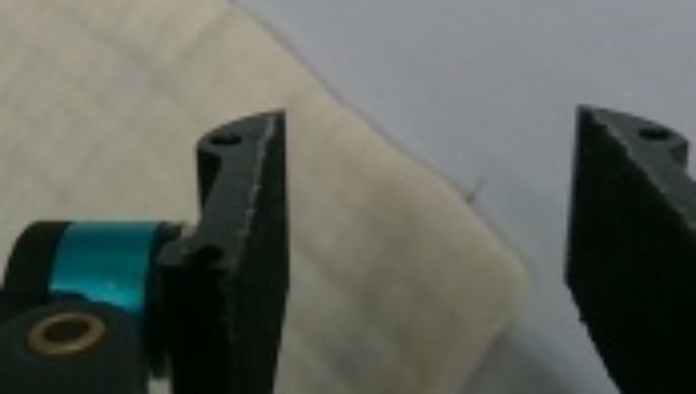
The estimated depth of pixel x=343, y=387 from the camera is 122 millimeters.
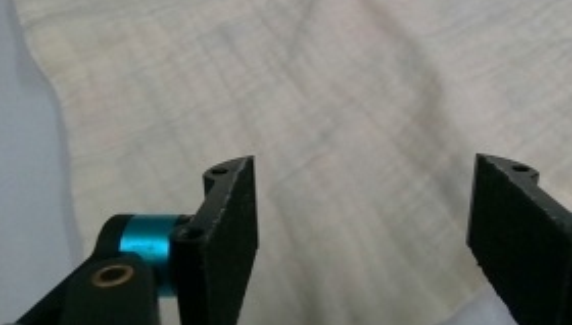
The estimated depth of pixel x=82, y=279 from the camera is 67 millimeters.
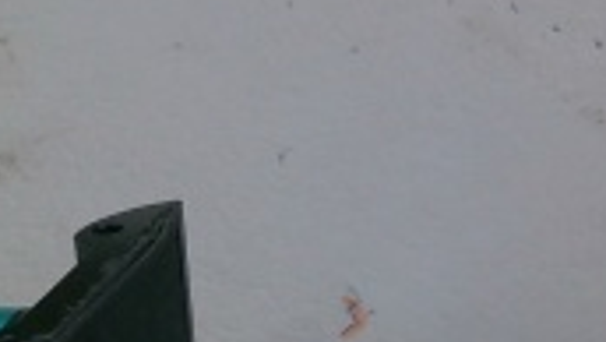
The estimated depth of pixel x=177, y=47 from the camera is 246 millimeters.
